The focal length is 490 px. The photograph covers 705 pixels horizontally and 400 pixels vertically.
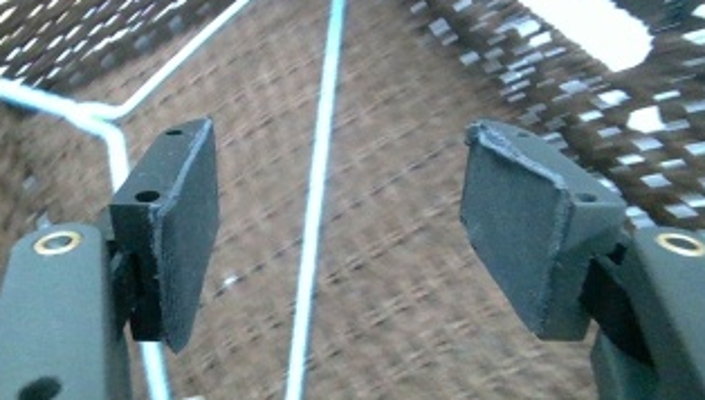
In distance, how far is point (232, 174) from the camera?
25.9cm

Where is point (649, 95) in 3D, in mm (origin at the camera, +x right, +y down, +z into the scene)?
(114, -40, 197)

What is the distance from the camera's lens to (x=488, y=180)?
0.11 m

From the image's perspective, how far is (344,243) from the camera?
0.785 ft

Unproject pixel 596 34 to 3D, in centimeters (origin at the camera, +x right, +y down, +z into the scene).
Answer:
(10.1, -6.9, 21.3)

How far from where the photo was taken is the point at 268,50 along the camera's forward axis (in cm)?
29.8

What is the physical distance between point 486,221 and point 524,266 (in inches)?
0.65

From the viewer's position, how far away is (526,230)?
94mm

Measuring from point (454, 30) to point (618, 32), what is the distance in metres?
0.09

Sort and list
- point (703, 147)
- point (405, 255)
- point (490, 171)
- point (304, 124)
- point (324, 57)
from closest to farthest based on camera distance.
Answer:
point (490, 171) → point (703, 147) → point (405, 255) → point (304, 124) → point (324, 57)

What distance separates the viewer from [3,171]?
0.741 ft

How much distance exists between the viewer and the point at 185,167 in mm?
89

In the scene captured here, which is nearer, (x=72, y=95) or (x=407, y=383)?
(x=407, y=383)

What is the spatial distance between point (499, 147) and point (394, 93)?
18.2 centimetres

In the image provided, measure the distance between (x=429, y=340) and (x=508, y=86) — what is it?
0.14 metres

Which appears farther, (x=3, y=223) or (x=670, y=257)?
(x=3, y=223)

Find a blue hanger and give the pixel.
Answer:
(317,212)

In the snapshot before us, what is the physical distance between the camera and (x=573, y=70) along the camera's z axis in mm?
221
